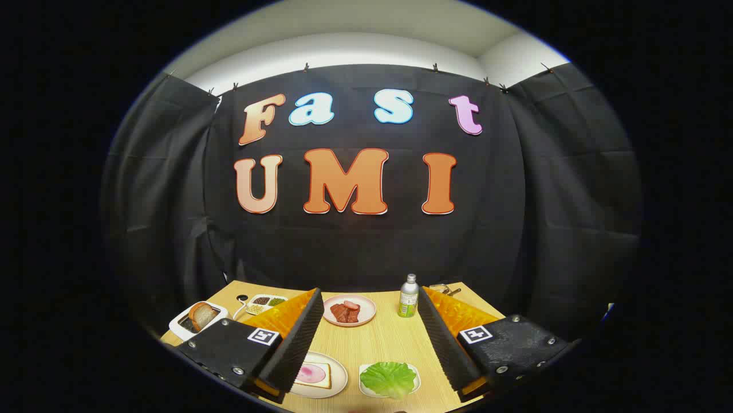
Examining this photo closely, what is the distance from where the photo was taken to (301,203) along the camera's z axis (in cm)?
87.0

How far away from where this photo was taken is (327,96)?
0.825 metres

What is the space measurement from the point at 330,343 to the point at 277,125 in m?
1.168

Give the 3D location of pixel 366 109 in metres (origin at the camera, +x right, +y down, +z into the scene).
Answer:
(-0.027, -0.615, 0.824)

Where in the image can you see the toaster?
[184, 330]

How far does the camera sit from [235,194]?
35.11 inches

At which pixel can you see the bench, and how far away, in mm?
[389,338], 460 mm

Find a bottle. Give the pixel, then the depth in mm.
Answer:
(408,296), 562 mm

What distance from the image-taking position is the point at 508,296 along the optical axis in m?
0.740

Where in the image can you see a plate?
(339, 379)

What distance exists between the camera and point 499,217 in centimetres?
78.8

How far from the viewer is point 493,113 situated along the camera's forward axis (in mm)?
771

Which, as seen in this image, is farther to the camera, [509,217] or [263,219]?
[263,219]

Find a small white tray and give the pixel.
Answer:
(416, 384)

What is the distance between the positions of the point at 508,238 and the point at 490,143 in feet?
1.928

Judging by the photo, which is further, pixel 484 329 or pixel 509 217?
pixel 509 217

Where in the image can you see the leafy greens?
[388, 378]

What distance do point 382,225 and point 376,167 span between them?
0.303 meters

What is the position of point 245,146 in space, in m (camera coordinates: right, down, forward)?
(-0.748, -0.459, 0.863)

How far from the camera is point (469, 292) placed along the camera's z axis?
71.4 centimetres

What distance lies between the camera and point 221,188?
0.881 metres

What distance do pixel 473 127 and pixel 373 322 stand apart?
1150 mm

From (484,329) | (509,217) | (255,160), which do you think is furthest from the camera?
(255,160)
